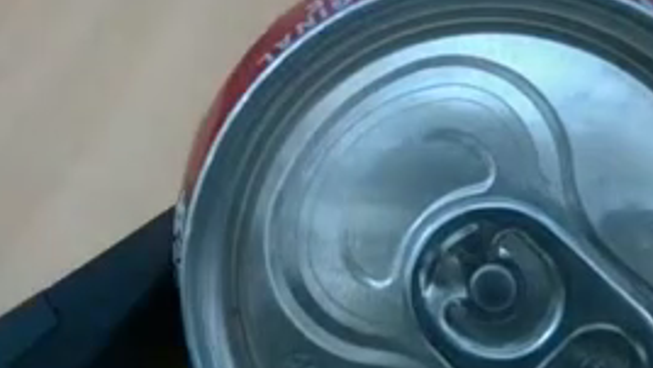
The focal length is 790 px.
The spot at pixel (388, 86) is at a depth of 0.08 meters.
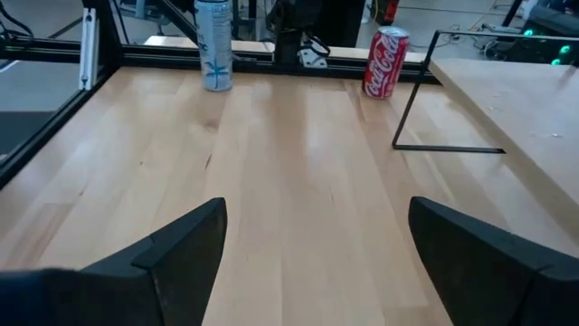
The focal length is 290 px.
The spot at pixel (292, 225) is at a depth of 0.33 meters.
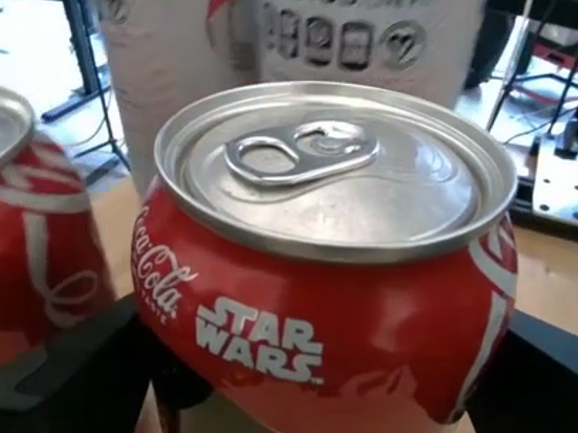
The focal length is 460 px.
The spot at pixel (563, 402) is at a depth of 0.07 meters.
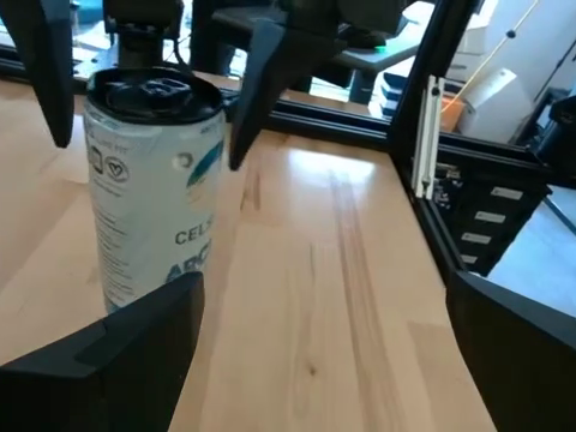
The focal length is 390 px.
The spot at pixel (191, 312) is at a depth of 0.09 meters.
